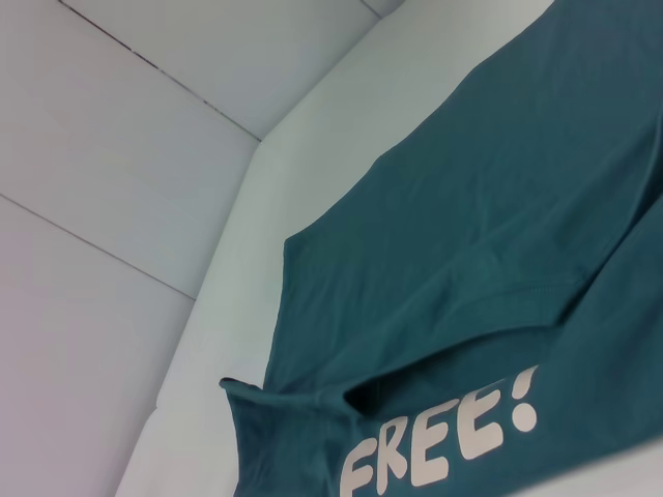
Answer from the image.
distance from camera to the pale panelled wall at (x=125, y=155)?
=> 1052mm.
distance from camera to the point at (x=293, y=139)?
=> 1057mm.
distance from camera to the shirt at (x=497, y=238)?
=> 442mm.
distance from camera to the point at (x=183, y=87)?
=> 1160mm.
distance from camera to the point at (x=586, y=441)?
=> 300mm.
